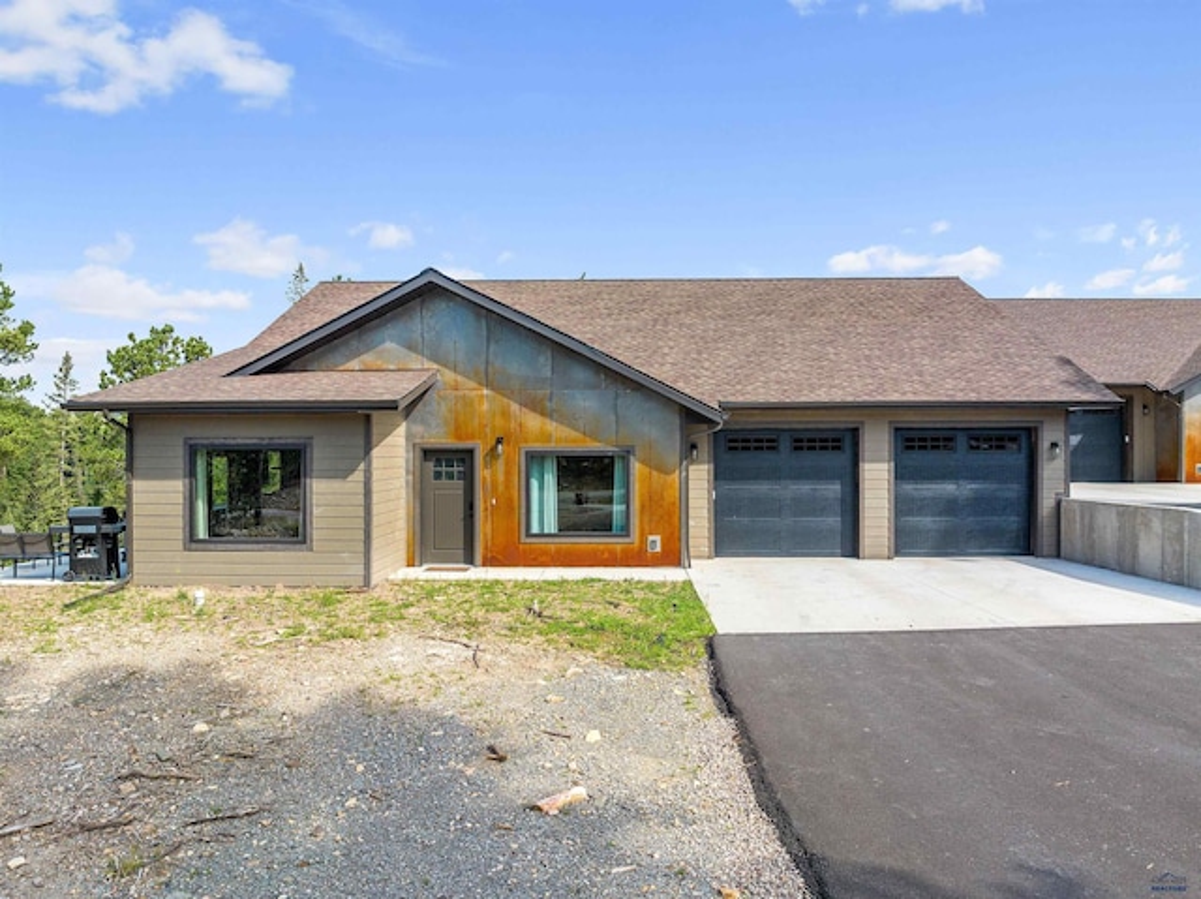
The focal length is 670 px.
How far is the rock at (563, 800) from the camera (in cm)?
381.7
